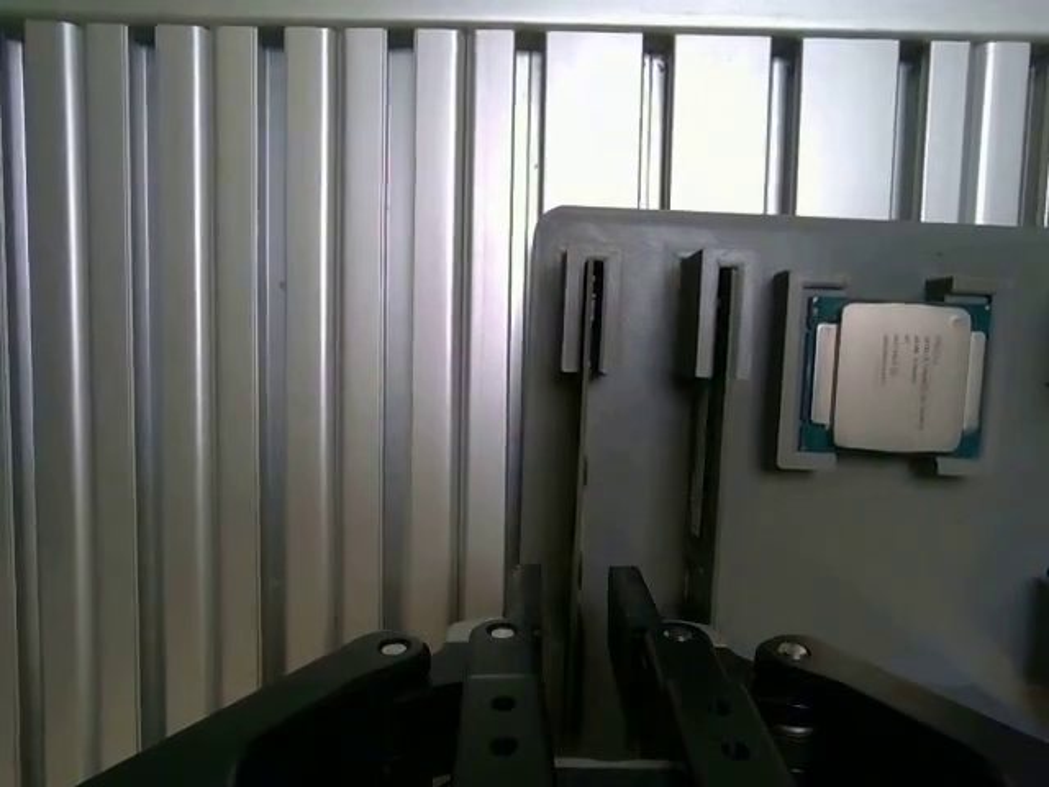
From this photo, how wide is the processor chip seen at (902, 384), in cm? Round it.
Around 4 centimeters, I'd say.
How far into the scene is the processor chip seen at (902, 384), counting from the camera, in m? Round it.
0.18 meters.
